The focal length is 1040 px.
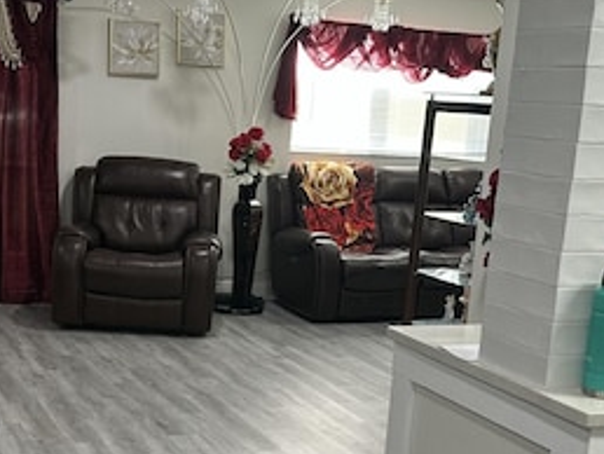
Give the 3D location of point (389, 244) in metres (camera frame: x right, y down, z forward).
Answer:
(0.61, 0.13, 7.38)

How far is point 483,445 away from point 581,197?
1.93ft

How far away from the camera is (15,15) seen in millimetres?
6479

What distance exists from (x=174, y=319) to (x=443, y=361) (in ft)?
12.6

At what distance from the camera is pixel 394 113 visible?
312 inches

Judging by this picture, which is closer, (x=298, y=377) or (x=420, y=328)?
(x=420, y=328)

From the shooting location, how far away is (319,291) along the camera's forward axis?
672 centimetres

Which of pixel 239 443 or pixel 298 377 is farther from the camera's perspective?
pixel 298 377

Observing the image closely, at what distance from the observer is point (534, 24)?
2.27 metres

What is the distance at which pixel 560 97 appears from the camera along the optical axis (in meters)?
2.17

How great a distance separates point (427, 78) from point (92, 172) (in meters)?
2.61

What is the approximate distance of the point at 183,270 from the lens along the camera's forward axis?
609 cm

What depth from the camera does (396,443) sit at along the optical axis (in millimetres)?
2573

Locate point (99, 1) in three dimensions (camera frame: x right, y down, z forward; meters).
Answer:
(-1.30, -1.43, 6.79)

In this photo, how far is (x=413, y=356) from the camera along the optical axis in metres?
2.54

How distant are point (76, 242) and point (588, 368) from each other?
14.4 feet

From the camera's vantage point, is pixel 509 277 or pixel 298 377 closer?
pixel 509 277

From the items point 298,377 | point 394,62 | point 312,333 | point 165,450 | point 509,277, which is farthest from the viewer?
point 394,62

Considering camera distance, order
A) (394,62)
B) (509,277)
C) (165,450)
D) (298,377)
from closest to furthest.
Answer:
(509,277)
(165,450)
(298,377)
(394,62)

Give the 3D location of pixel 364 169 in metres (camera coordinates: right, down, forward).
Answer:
(0.43, -0.39, 7.40)

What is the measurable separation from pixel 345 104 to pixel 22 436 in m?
4.27

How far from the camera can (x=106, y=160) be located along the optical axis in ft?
21.9

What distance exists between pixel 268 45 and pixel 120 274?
215cm
